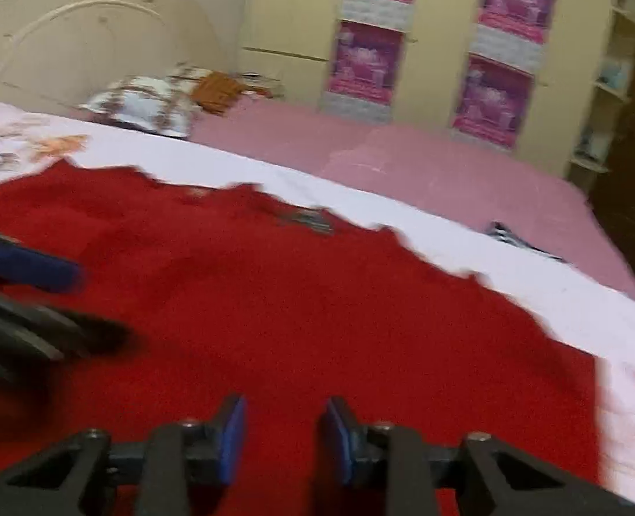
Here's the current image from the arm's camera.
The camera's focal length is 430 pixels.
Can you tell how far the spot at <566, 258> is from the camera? 0.983 m
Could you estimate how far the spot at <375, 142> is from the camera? 1.505 m
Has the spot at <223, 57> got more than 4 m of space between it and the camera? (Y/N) N
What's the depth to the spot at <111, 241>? 0.237 m
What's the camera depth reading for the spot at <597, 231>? 1.271 m
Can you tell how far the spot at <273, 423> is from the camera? 0.146 m
